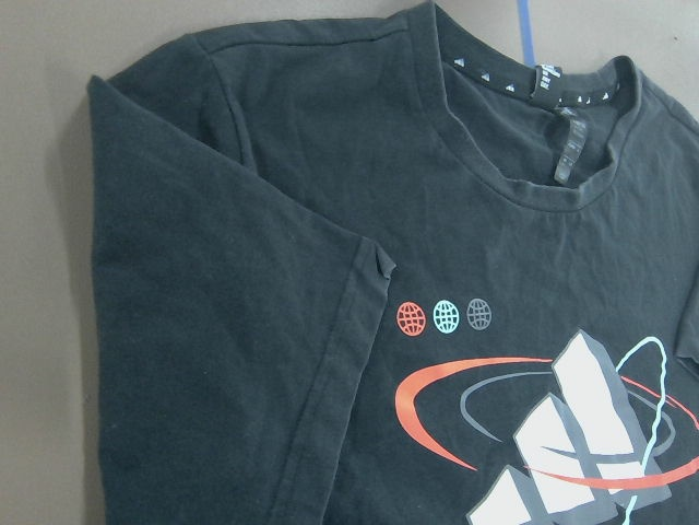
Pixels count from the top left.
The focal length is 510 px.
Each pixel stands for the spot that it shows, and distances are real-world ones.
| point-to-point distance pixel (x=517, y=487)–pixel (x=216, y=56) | 27 centimeters |
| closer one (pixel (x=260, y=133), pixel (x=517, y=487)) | Pixel (x=260, y=133) |
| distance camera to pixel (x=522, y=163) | 32 centimeters |
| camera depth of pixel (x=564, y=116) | 34 centimeters |
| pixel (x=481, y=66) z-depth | 32 centimeters |
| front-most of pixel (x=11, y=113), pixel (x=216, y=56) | Pixel (x=11, y=113) |
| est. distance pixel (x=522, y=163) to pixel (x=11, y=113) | 27 centimeters |
